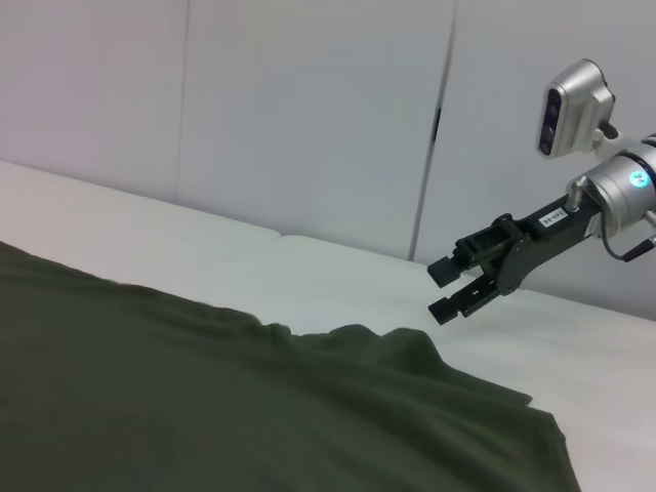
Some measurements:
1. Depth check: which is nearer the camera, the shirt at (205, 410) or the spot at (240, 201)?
Looks like the shirt at (205, 410).
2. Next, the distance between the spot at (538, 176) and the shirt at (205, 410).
Roughly 53.0 cm in a straight line.
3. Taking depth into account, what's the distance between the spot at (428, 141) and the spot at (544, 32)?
17.9 cm or so.
